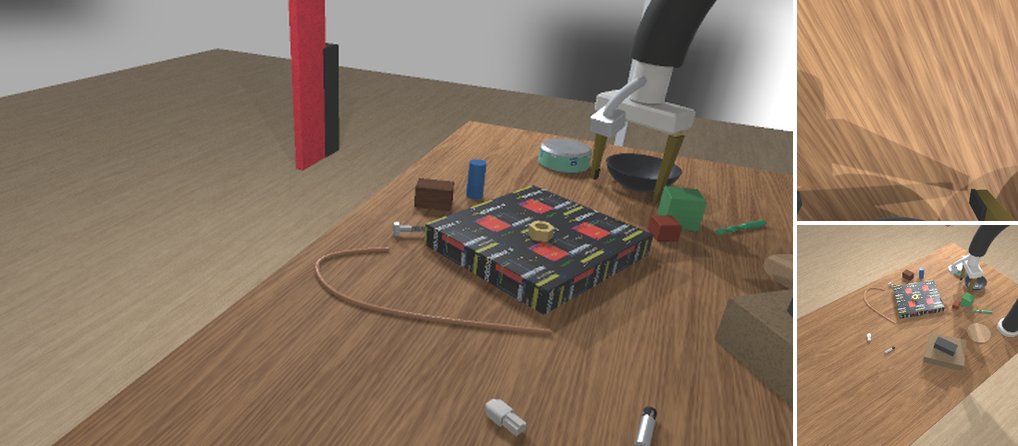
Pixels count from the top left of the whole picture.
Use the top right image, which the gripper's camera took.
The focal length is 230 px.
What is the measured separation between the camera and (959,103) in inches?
4.87

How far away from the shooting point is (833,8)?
10.6cm

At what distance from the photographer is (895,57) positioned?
0.11 meters

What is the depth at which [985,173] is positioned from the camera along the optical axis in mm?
137

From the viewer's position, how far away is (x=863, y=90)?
0.381ft

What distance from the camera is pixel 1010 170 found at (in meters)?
0.14

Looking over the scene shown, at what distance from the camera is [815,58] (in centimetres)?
11.0

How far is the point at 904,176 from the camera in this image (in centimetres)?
13.1

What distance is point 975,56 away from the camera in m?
0.12
